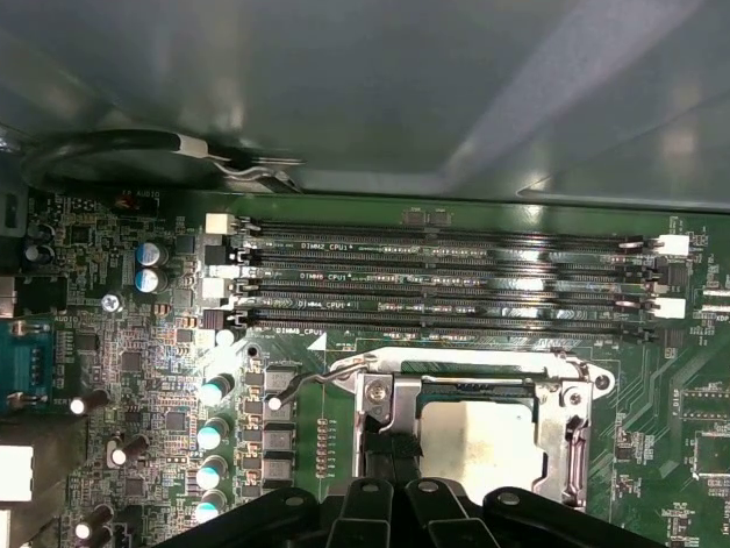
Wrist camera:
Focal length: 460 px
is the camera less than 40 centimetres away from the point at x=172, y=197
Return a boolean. True
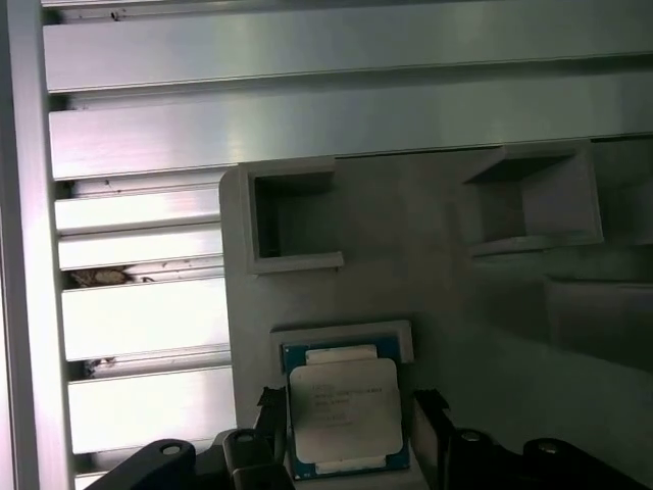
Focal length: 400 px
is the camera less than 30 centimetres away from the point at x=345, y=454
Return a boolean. True
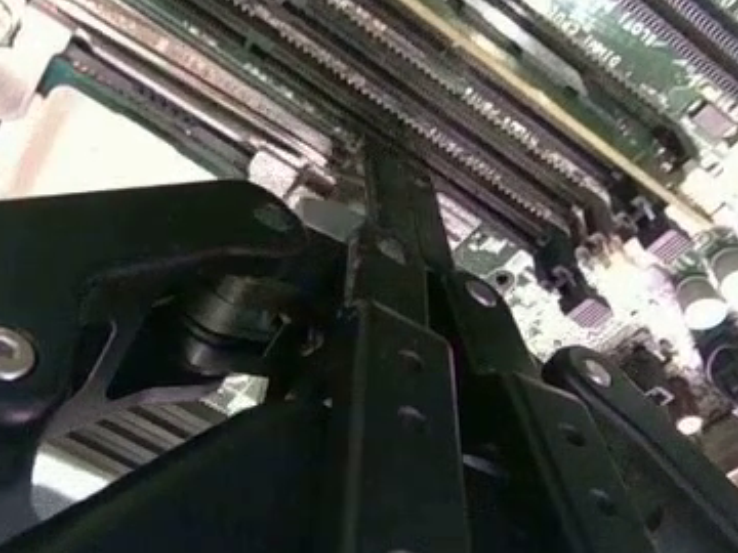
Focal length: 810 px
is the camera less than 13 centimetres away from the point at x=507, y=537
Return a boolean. True
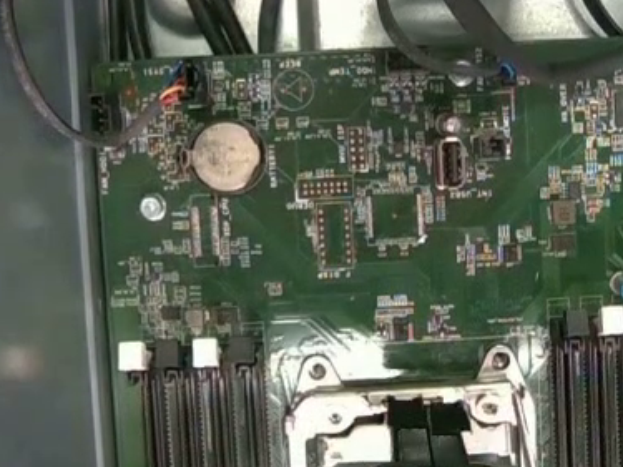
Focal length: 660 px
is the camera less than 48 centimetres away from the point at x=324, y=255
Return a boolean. True
